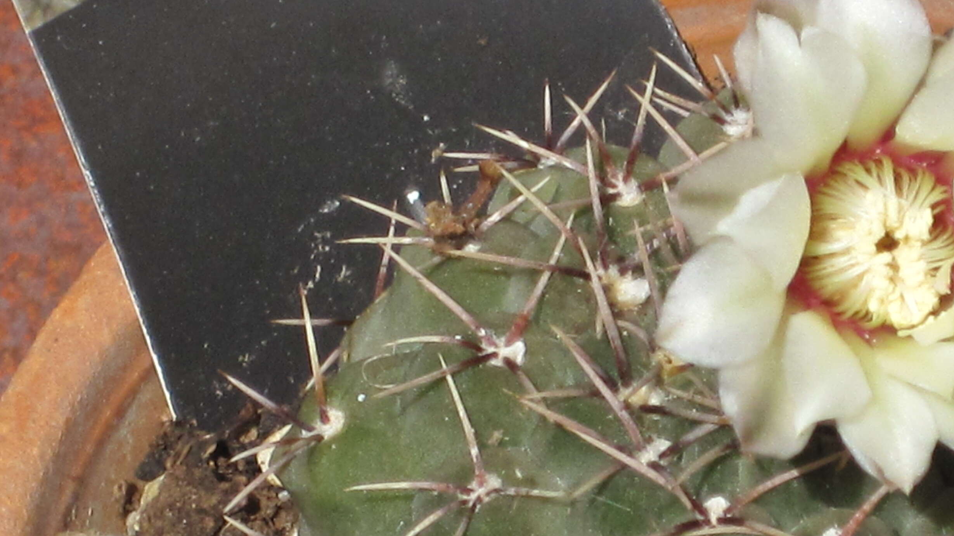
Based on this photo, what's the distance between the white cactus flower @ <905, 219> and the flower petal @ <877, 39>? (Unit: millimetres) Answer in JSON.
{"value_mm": 14}

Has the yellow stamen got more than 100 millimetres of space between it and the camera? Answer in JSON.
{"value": true}

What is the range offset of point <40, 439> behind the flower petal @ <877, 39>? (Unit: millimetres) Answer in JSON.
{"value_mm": 84}

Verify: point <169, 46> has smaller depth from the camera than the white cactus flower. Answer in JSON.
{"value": false}

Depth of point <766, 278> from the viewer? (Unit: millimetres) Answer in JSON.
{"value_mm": 169}

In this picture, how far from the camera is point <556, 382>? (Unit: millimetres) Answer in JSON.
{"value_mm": 205}

